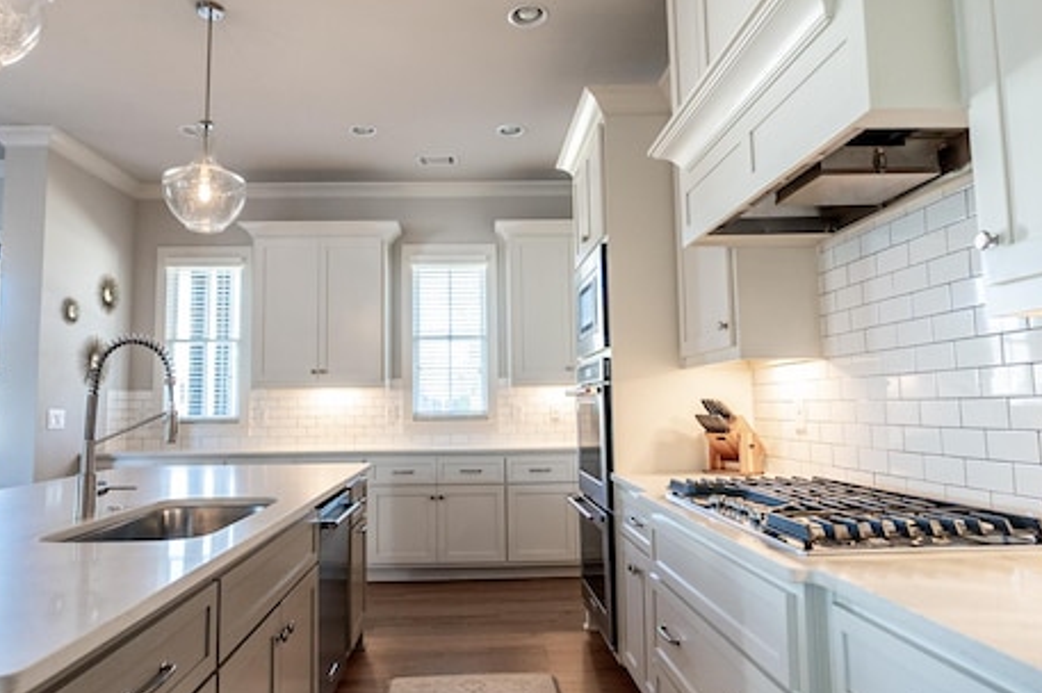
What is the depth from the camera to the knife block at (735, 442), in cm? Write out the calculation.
Opposite edges: (706, 448), (764, 448)
Actual span parallel to the image plane: about 24.1 cm
Apparent span = 764 - 706 = 58 px
Focal length: about 640 px
Distance from the camera = focal length * actual span / apparent span = 640 * 24.1 / 58 = 265.9 cm
